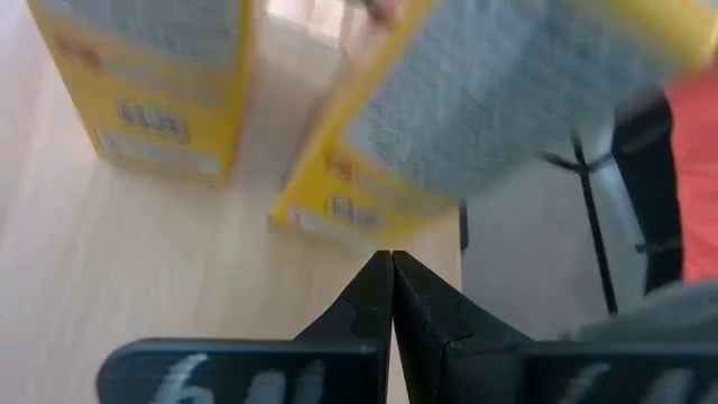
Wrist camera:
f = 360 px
> Is the surface at (465, 336) further away from the camera than the surface at (17, 303)? (Y/N)
N
> distance from camera to the surface at (222, 66)?
about 0.083 meters
> Assess if the surface at (261, 286) is at a larger distance from the camera than the surface at (43, 18). (Y/N)
Y
> how far away is the surface at (97, 361) from the camera in this shot
about 0.107 meters
> please estimate depth for the surface at (39, 168)
about 0.120 meters
> Q: distance between the surface at (261, 286) and the surface at (39, 168)?
about 0.083 meters
